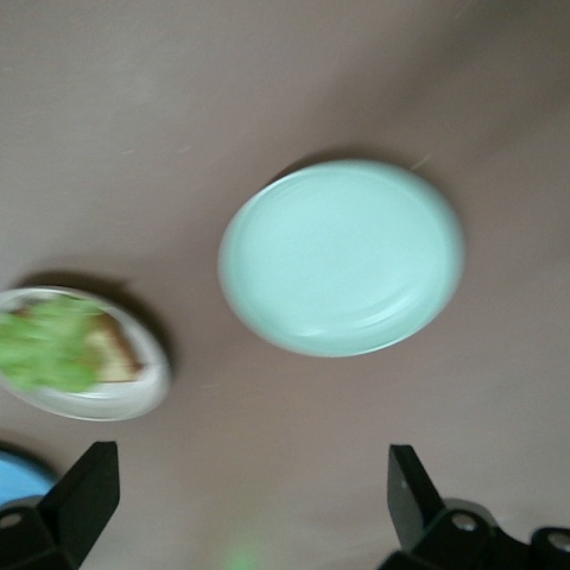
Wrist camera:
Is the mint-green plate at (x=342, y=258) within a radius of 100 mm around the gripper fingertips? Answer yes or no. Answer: No.
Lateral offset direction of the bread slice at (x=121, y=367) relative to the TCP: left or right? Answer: Left.
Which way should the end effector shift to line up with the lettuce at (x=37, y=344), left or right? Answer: Left.
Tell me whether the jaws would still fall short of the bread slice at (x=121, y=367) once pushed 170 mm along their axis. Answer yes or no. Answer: Yes.
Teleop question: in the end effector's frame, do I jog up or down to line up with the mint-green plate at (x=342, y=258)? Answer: Up.
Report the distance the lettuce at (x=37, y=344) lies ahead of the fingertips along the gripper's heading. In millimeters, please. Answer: 290 mm.
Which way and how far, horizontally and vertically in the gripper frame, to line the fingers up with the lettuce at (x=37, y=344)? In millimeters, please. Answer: Left 237 mm and down 31 mm.
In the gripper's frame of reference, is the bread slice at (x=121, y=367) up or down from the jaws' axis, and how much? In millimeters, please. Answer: Down 66 mm.
